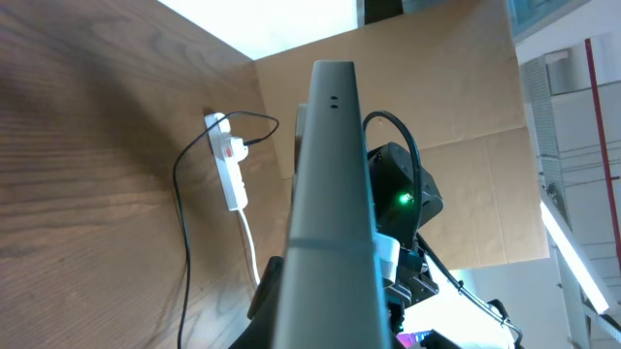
Question: Please compute the straight-line distance between the point at (521, 282) and the point at (553, 90). (in millimeters) Answer in JSON.
Answer: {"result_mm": 1864}

Question: Please compute the straight-line distance between the point at (582, 146) and the point at (360, 76). (in millimeters) Answer in JSON.
Answer: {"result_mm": 2619}

Question: Please compute the straight-line distance between the point at (498, 82) and the point at (441, 286). (in millimeters) Answer in JSON.
Answer: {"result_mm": 796}

Question: I want the depth gap: how far behind the point at (498, 82) is the point at (521, 282) in millimeters? Answer in JSON.
Answer: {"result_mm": 2238}

Question: The point at (464, 190) is how far from the camera in millimeters? Answer in JSON.
Answer: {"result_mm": 951}

Question: Is distance camera to the point at (441, 286) smaller than 750 millimeters? Answer in JSON.
Answer: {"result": true}

